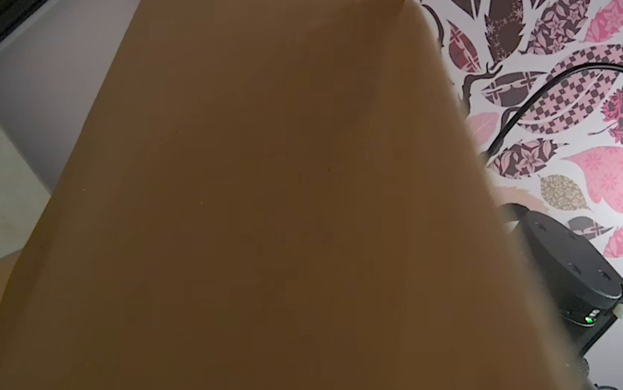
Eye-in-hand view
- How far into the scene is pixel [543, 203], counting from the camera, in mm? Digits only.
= 703
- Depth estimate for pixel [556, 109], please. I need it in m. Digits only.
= 0.681
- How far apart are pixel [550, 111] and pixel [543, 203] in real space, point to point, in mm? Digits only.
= 128
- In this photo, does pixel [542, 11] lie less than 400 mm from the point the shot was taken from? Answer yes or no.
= no
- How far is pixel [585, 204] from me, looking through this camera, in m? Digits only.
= 0.692
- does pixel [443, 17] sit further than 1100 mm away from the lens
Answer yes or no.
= no
